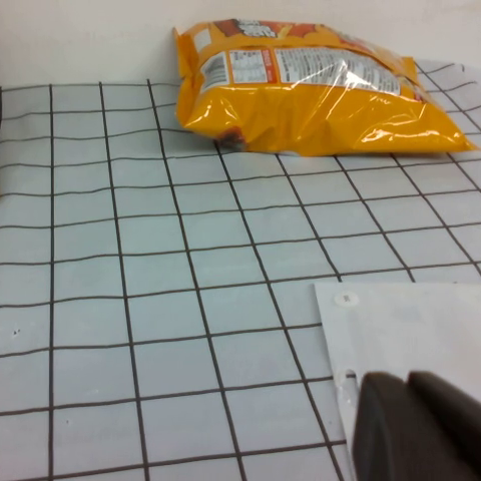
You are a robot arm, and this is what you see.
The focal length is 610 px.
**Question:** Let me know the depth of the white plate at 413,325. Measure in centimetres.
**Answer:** 39.8cm

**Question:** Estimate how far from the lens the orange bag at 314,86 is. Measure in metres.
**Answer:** 0.504m

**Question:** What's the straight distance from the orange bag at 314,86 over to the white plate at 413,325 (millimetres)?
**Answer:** 216mm

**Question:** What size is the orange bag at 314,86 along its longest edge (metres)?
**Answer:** 0.221m

